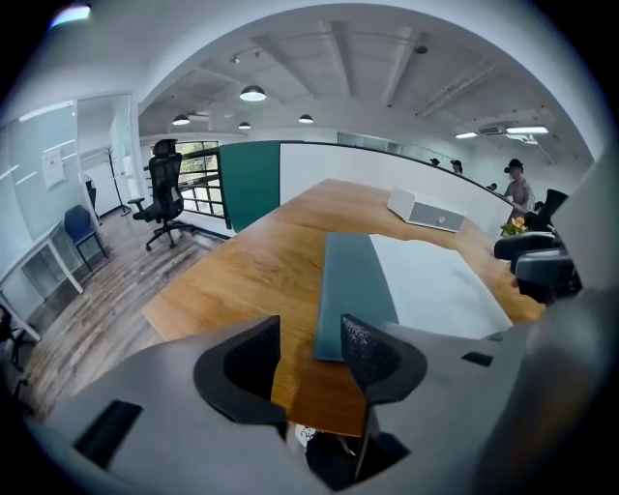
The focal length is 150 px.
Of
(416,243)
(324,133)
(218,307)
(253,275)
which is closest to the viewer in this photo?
(218,307)

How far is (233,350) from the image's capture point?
50mm

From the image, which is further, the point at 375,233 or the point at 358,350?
the point at 375,233

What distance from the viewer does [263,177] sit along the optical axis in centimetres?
104.7

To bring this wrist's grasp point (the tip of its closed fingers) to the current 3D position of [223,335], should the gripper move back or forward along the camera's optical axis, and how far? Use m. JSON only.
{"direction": "back", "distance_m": 0.051}

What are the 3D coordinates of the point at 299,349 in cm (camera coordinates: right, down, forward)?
(-1.0, 9.0, 11.2)

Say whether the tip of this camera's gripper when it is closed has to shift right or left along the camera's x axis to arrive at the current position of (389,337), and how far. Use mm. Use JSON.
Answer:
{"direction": "right", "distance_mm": 30}

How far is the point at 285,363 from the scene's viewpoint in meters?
0.101

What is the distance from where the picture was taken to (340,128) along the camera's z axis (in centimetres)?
438.7

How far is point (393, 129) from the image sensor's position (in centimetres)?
388.0

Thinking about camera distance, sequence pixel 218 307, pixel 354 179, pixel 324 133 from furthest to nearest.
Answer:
pixel 324 133, pixel 354 179, pixel 218 307

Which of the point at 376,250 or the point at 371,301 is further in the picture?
the point at 376,250

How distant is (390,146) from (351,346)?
20.501ft

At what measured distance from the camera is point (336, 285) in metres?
0.169

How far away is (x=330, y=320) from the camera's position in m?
0.133

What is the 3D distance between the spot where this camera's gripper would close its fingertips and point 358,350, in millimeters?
43

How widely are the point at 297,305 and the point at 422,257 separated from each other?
0.231 m

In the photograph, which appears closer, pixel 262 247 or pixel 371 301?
pixel 371 301

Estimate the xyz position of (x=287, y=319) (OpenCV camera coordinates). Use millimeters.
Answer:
(-22, 72, 135)

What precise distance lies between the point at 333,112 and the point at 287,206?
6074mm

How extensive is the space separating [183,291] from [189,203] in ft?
8.501

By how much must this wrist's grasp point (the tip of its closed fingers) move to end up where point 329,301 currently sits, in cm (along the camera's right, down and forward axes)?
(1.2, 0.6, 4.2)

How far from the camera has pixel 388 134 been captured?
404.4 cm

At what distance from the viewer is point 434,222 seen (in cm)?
37.5

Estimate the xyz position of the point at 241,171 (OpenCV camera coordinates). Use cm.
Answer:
(-58.0, -63.0, 108.1)

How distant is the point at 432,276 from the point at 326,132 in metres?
6.126

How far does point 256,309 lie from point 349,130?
20.272 ft
